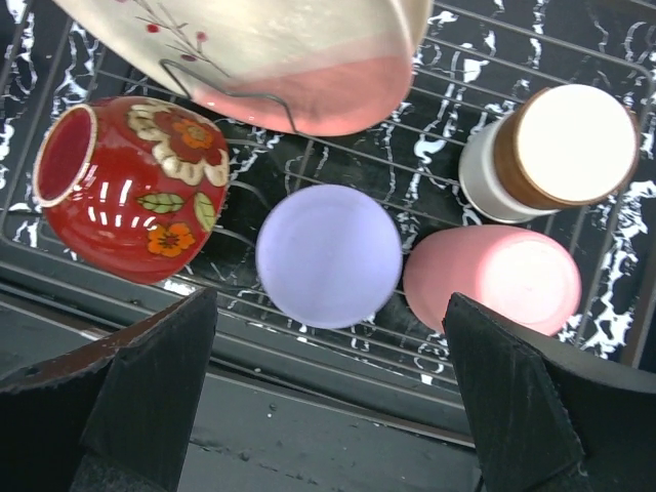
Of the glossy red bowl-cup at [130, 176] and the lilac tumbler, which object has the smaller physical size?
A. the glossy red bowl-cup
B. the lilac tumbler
B. the lilac tumbler
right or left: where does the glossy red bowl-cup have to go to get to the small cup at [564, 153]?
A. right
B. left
A. right
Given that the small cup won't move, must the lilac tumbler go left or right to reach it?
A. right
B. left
A. right
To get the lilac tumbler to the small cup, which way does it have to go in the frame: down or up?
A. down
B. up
B. up
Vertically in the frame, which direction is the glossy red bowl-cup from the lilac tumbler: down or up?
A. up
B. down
A. up
